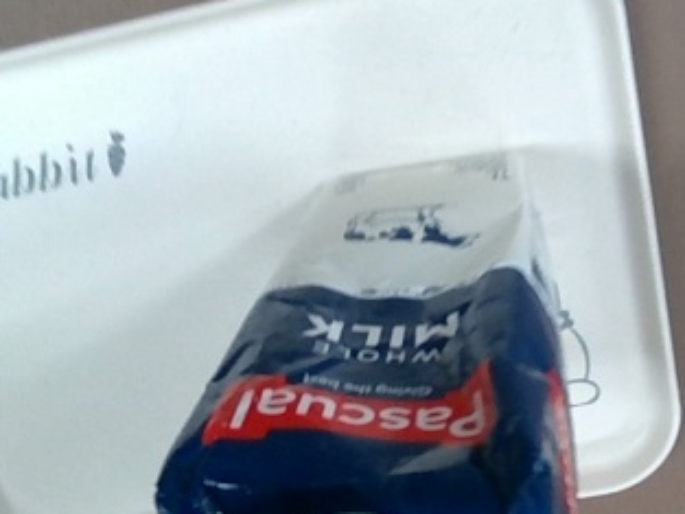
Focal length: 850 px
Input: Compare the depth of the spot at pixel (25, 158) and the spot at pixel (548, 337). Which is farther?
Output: The spot at pixel (25, 158)
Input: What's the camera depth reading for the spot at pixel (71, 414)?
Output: Roughly 366 mm
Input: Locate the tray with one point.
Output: (57, 309)
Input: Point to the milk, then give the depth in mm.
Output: (386, 506), 132 mm
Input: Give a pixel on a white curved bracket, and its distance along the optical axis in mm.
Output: White curved bracket not found
